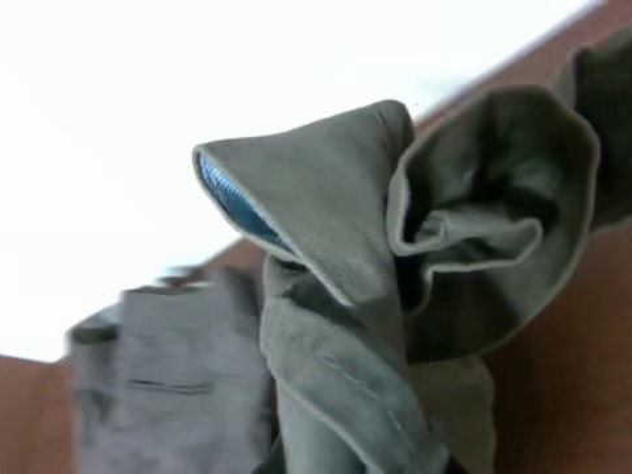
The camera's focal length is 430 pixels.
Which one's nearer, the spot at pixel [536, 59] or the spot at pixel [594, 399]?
The spot at pixel [594, 399]
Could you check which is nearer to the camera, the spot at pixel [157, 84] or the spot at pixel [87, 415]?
The spot at pixel [157, 84]
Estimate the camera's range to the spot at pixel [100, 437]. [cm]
45.4 cm
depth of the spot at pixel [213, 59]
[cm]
35.5 cm
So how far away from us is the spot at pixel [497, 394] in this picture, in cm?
28.1 cm
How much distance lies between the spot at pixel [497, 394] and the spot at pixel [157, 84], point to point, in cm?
35.7 cm
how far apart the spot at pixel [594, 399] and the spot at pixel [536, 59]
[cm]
28.7 cm
